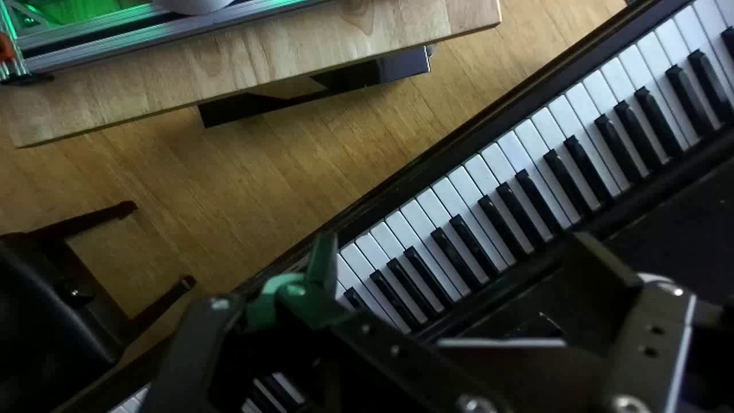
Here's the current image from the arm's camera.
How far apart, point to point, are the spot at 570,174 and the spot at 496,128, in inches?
4.1 in
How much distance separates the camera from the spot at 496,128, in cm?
50.5 cm
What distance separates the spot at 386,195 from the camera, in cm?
53.6 cm
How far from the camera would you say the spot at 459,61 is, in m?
1.189 m
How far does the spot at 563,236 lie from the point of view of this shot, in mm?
519 mm
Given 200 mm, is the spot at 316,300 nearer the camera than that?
Yes
